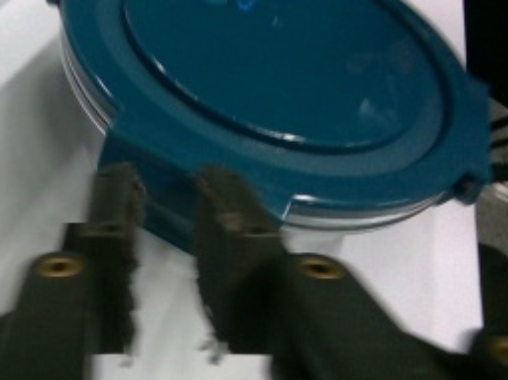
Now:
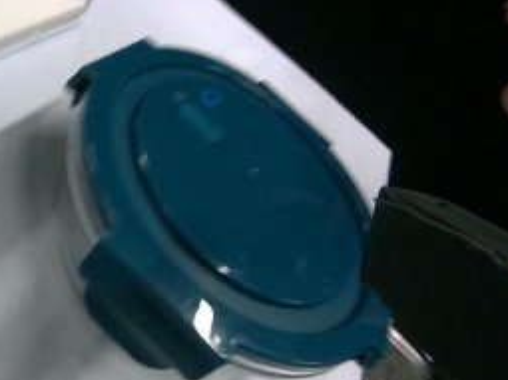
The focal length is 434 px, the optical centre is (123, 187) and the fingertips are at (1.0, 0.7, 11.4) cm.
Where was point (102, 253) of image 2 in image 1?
[113, 144]
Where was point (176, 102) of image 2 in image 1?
out of view
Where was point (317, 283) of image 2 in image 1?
[384, 120]
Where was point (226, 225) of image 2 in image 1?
[253, 83]
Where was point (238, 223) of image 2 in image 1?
[267, 78]
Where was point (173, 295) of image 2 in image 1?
[204, 167]
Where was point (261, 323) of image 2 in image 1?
[323, 175]
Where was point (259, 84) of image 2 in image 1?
out of view
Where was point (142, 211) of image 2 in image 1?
[152, 93]
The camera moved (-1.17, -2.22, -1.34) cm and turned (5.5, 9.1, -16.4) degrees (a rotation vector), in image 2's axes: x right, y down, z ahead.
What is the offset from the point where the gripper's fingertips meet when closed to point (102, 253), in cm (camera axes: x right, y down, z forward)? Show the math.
Same point in image 1: (113, 144)
Lens distortion: small
With the camera's turn undone = (113, 144) rotated by (-5.5, -9.1, 16.4) degrees = (51, 174)
Parallax in y = 174 - 253 = -79 px
Pixels from centre = 174 - 187 = -13 px
Depth = (focal length × move down - pixels from centre × move ahead) / parallax = (434 × (-2.22) - (-13) × (-1.34)) / (-79) = (-963.48 - 17.42) / (-79) = -980.9 / (-79) = 12.4 cm
Right of the camera = (x - centre x) × depth / focal length = (102 - 123) × 12.4 / 434 = -0.6 cm
Down from the camera = (y - centre y) × depth / focal length = (253 - 187) × 12.4 / 434 = 1.9 cm
Offset = (right, down, depth) - fingertips = (-0.6, 1.9, 12.4) - (1.0, 0.7, 11.4) = (-1.6, 1.2, 1.0) cm
Is that point where the fingertips would close? maybe
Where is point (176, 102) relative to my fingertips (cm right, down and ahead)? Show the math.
Same point in image 1: out of view, so can't triangulate
Estimated depth ≈ 17.7 cm
Right of the camera = (x - centre x) × depth / focal length = (176 - 123) × 17.7 / 434 = 2.2 cm
Down from the camera = (y - centre y) × depth / focal length = (102 - 187) × 17.7 / 434 = -3.5 cm
Offset = (right, down, depth) - fingertips = (2.2, -3.5, 17.7) - (1.0, 0.7, 11.4) = (1.2, -4.2, 6.3) cm
Is that point where the fingertips would close? no
